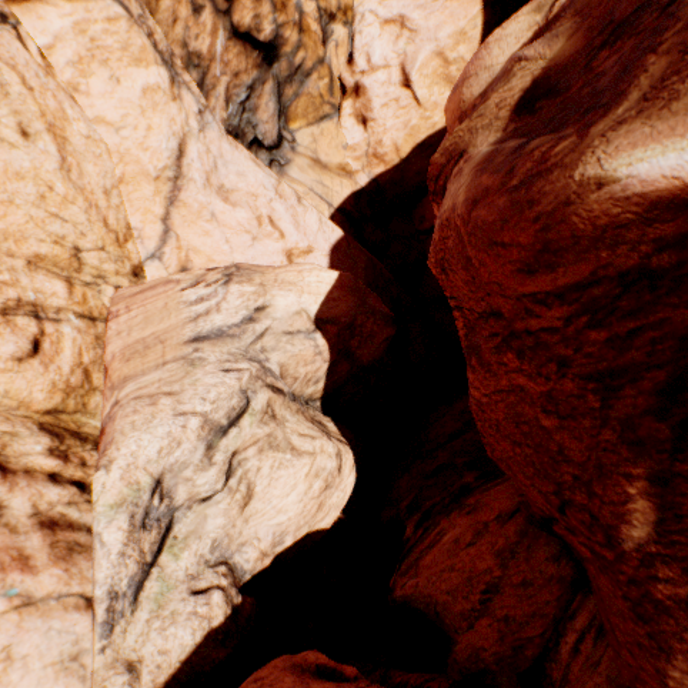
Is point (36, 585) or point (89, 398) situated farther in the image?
point (89, 398)

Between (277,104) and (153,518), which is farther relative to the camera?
(277,104)

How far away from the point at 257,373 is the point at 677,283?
8269mm

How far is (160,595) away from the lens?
8.34m

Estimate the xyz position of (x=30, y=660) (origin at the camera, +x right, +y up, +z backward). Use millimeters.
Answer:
(-4877, -4968, -7276)

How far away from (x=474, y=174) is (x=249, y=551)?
28.8ft

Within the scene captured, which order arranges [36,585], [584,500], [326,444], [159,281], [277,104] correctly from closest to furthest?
[584,500]
[36,585]
[326,444]
[159,281]
[277,104]

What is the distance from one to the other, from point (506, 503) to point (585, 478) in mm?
7067

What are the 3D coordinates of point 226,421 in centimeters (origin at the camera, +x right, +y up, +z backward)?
(-238, -162, -950)

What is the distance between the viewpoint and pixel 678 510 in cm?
437

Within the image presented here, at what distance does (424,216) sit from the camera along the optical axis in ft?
83.6

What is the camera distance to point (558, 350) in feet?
17.5

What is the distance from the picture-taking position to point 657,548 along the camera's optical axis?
4658mm

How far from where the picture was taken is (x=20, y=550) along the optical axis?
832 centimetres

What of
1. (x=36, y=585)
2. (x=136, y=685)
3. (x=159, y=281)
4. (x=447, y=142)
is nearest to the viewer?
(x=136, y=685)

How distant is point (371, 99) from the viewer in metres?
23.8

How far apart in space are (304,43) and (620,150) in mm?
21738

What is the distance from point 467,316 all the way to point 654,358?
413 cm

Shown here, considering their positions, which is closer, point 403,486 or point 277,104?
point 403,486

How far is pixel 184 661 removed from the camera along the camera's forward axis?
7.71m

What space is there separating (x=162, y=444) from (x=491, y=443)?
6.06 meters

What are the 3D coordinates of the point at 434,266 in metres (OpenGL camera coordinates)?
(1.83, 1.52, -9.01)

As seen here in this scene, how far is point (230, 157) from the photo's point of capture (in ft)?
52.5
